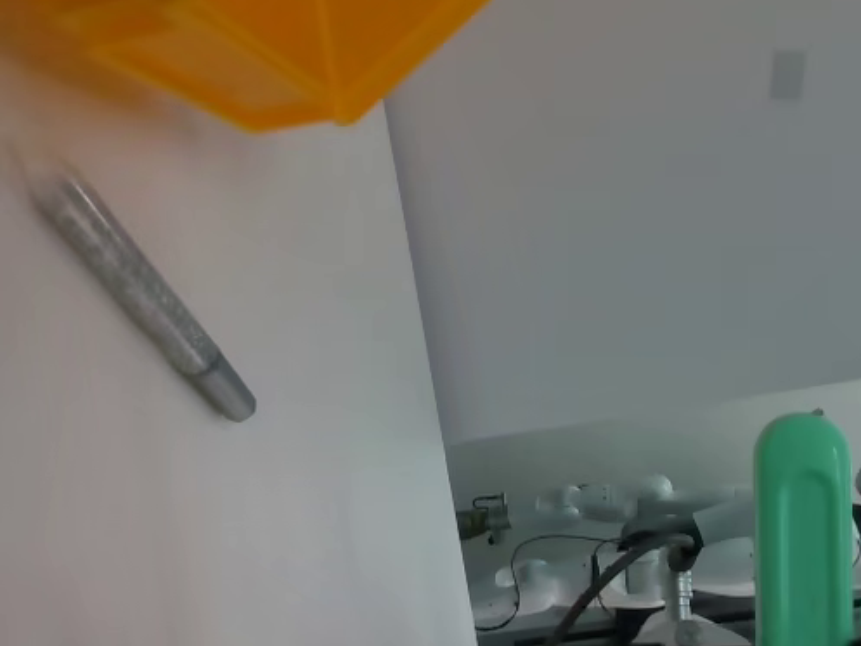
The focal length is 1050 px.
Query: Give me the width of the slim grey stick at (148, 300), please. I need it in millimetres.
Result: 16 millimetres
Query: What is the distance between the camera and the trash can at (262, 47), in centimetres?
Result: 30.5 centimetres
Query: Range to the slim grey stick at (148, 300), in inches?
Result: 12.8 inches
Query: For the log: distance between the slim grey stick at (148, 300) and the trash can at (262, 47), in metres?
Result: 0.084 metres
